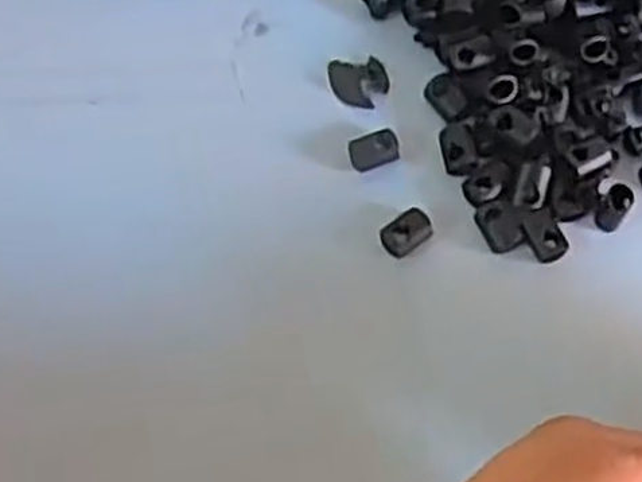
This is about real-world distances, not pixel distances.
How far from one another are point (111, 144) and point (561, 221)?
14.2cm

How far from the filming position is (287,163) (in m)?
0.327

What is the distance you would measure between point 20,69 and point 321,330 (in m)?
0.129

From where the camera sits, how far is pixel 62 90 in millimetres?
337

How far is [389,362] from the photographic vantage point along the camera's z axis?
0.307m

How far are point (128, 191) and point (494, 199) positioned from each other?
0.112 meters

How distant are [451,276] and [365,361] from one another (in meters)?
0.036

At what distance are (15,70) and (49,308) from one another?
82 millimetres

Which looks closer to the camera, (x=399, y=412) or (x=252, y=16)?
(x=399, y=412)

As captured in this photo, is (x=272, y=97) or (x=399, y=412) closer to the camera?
(x=399, y=412)

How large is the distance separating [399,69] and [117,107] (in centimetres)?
9.1

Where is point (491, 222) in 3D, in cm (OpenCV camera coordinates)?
(5.2, -0.6, 31.4)

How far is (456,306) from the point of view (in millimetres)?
310

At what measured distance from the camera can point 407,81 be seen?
335mm

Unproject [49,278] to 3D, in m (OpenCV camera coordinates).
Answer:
(-0.080, 0.011, 0.314)

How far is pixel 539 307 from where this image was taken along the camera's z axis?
30.8 centimetres

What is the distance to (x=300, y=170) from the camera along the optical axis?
0.326 meters

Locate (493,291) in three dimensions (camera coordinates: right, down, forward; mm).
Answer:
(52, 15, 310)

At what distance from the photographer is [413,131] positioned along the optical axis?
0.328 metres

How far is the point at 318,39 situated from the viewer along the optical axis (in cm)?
34.3
